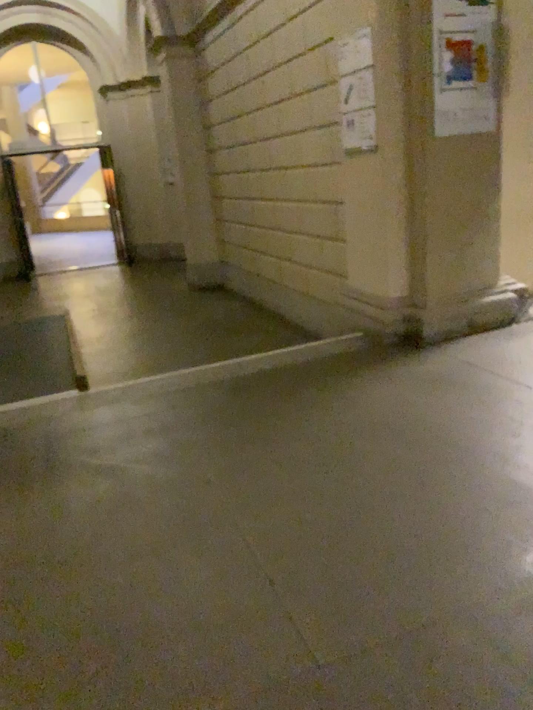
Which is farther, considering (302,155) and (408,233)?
(302,155)

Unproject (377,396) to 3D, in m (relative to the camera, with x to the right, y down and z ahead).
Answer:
(0.55, 0.24, 2.93)

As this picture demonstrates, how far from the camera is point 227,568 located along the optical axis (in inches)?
70.6

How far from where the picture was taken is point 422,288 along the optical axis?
369 centimetres

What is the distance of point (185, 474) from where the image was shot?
2.38 m

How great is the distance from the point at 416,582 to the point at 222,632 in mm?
550

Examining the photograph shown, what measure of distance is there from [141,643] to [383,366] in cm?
215

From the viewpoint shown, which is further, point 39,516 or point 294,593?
point 39,516

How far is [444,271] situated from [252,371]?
4.41 ft

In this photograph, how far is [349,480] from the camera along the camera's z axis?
221cm

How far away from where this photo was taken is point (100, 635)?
1.59m

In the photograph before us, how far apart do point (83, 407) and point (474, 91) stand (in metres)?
2.83

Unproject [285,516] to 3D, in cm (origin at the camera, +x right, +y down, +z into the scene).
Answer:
(7, 58, 203)

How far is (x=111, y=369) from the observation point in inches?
165

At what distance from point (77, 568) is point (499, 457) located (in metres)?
1.55

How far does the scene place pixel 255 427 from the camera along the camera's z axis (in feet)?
9.00

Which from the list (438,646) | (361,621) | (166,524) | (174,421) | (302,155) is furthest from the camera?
(302,155)

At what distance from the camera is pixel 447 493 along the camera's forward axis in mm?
2061

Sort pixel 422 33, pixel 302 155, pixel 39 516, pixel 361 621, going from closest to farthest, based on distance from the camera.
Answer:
pixel 361 621
pixel 39 516
pixel 422 33
pixel 302 155

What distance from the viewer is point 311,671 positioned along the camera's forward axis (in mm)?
1406

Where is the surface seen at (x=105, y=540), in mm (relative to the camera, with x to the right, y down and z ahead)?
(-535, 649, 1997)

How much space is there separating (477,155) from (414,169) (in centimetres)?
39
